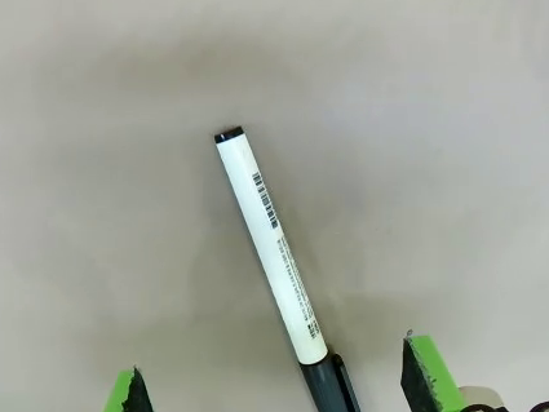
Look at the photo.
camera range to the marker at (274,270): 16 cm
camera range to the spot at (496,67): 15 cm
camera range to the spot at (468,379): 18 cm
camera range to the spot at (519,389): 19 cm
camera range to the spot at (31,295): 17 cm
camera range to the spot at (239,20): 14 cm
